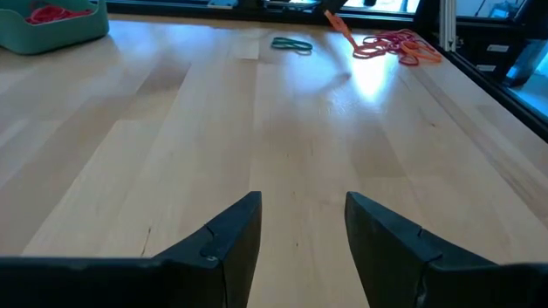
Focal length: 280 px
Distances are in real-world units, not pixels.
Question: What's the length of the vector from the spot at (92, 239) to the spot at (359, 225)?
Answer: approx 0.177 metres

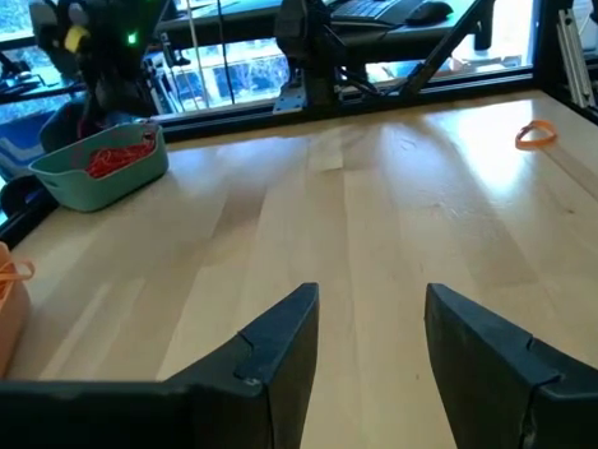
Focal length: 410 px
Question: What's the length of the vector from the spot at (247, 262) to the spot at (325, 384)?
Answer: approx 0.153 metres

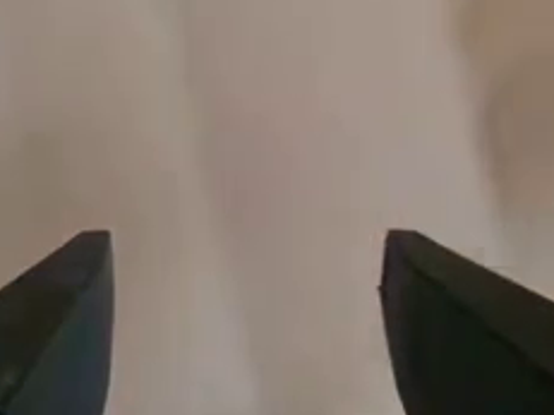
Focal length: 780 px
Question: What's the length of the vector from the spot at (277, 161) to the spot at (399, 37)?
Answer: approx 0.059 metres

